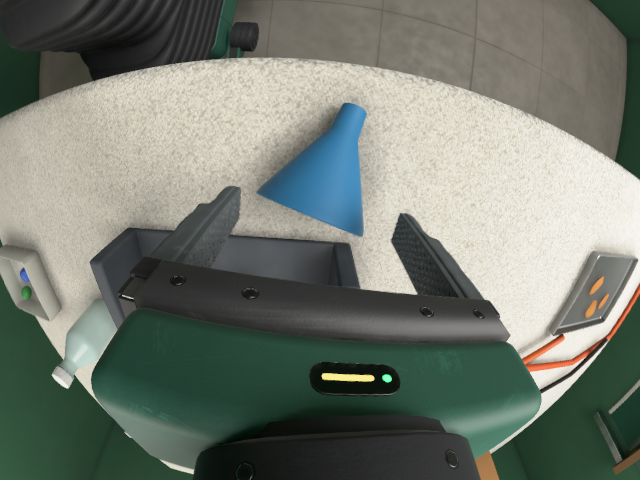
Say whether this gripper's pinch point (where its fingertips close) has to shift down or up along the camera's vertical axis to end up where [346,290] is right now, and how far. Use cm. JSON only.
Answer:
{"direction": "down", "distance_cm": 3.2}

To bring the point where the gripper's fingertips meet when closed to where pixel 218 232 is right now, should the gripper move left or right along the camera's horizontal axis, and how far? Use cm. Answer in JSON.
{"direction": "left", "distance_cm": 5.3}

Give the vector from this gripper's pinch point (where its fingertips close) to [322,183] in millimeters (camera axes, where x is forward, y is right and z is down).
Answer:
(7, 2, -23)

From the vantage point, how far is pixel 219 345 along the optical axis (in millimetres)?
50

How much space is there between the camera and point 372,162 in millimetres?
258

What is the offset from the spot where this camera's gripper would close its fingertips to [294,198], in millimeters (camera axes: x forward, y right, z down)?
(1, -17, -12)

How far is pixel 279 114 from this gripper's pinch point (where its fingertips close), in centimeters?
11.9

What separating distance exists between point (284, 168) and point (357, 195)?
0.203ft

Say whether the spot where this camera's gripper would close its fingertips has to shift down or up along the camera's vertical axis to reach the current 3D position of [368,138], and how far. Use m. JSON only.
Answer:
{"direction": "up", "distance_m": 0.081}

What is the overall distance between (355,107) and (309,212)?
10.6 cm

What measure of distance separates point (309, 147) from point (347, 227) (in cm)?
7.4

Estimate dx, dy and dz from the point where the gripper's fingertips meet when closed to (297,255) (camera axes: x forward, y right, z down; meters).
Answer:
(0.112, -0.025, 0.034)

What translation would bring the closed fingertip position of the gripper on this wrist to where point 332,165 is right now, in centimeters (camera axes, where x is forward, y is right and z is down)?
(1.3, 1.0, -3.9)

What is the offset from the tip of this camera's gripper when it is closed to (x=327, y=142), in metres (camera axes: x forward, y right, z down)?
(0.022, 0.006, -0.061)

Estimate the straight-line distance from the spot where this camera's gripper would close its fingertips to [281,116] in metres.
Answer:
0.117

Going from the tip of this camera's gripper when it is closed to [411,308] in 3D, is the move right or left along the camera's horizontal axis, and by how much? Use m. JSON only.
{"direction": "right", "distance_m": 0.027}

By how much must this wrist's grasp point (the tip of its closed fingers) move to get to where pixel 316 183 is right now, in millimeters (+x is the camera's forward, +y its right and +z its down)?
(6, -2, -23)

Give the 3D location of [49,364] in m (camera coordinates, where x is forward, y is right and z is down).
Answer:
(0.897, -1.621, 0.746)

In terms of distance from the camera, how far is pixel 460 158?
10.04 inches

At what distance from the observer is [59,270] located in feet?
1.033
